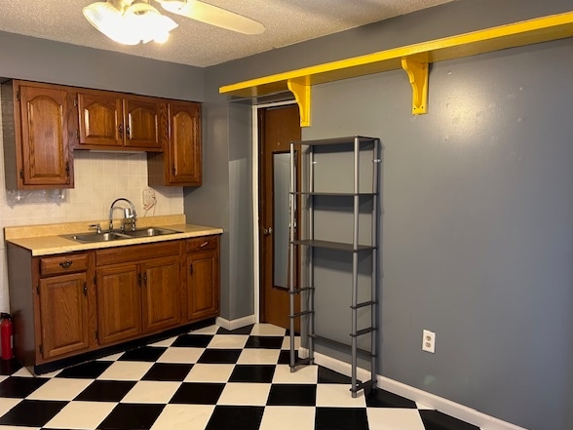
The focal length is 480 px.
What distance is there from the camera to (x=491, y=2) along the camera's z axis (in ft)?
7.83

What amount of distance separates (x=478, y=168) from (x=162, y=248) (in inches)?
93.6

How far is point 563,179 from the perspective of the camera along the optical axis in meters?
2.15

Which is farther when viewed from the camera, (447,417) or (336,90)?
(336,90)

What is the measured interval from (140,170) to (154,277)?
1032 millimetres

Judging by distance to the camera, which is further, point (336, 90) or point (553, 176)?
point (336, 90)

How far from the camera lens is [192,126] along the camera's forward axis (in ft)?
13.6

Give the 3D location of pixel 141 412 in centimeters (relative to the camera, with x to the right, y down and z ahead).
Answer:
(-81, 111, 269)

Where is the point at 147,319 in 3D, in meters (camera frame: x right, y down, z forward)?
(-1.06, 0.80, 3.66)

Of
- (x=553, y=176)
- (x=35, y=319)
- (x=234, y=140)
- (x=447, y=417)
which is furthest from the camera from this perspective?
(x=234, y=140)

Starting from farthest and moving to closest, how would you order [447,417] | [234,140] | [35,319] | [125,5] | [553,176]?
[234,140]
[35,319]
[447,417]
[553,176]
[125,5]

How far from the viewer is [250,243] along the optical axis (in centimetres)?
419

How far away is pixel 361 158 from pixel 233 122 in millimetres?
1418

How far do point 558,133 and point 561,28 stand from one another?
454mm

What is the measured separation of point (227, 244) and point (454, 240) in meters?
2.05

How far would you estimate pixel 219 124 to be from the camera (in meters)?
4.05

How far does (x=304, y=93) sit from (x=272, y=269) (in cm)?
162

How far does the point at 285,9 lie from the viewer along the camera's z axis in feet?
8.74

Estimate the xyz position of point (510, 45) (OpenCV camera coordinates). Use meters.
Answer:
(1.07, -0.81, 2.25)

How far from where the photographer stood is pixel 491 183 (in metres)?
2.40

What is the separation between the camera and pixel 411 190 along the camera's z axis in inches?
108

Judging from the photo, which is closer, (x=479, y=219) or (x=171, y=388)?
(x=479, y=219)

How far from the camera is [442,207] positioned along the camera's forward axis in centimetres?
261
